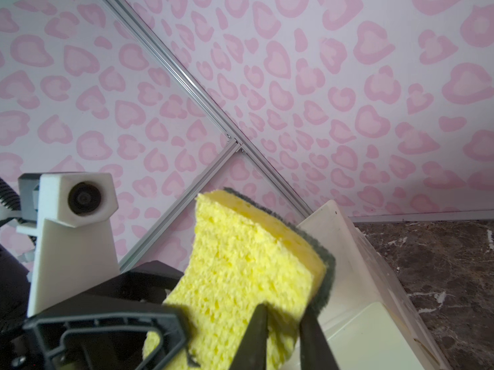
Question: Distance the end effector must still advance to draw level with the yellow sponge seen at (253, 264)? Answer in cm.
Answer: 0.9

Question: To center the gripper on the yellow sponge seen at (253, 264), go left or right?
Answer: left

